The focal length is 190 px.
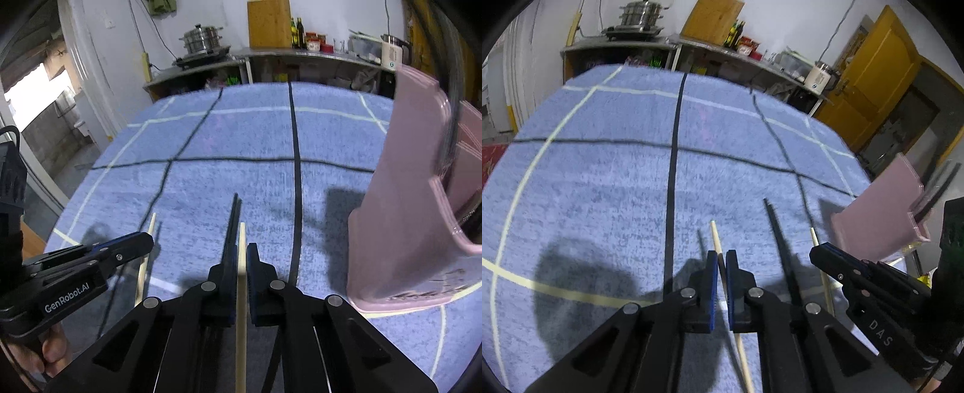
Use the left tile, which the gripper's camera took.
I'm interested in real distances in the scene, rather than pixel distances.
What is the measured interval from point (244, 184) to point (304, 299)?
0.468 ft

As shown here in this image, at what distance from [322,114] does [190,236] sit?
279 mm

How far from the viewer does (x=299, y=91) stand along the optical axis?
0.330 m

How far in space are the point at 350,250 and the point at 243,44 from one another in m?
1.556

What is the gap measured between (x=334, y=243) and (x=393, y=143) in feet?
0.312

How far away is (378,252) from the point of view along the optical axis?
0.085 metres

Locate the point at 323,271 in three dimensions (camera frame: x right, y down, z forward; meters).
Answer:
(0.066, 0.053, 0.128)

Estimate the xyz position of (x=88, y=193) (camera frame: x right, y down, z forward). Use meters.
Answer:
(-0.268, -0.019, 0.250)

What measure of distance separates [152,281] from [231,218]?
3.80 inches

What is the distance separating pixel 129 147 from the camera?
31.1 cm

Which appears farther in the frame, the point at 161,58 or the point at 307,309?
the point at 161,58

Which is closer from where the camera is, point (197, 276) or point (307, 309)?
point (307, 309)

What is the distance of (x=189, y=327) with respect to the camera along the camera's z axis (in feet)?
0.182

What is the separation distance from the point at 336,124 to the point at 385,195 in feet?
0.685

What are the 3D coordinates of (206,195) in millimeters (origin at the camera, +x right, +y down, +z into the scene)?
(-35, -9, 197)

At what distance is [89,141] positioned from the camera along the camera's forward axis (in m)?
2.276

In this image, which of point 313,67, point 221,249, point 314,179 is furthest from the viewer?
point 313,67

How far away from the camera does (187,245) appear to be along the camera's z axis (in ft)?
0.540

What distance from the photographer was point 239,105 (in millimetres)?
331

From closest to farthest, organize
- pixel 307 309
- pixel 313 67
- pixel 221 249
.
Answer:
pixel 307 309
pixel 221 249
pixel 313 67

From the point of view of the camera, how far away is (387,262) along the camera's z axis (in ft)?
0.233

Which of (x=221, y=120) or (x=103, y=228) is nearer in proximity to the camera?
(x=103, y=228)

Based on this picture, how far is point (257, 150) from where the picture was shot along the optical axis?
0.226 m
